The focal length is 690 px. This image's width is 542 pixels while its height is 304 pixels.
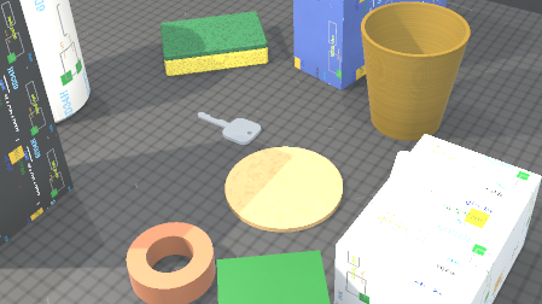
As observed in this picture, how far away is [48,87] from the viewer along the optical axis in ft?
1.914

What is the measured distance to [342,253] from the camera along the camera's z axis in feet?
1.345

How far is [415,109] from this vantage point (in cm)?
55.0

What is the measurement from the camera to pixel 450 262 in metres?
0.395

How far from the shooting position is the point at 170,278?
1.489 feet

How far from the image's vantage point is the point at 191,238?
1.572ft

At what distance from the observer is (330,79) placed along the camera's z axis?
25.10 inches

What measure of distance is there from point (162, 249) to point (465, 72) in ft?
1.103

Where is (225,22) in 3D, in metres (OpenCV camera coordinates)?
(-0.046, -0.130, 0.690)

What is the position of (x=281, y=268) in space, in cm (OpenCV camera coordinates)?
(0.6, 6.8, 41.1)

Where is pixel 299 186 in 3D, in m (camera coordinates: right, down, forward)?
(0.022, 0.026, 0.536)

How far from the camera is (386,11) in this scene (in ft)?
1.871

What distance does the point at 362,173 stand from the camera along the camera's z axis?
0.550 metres
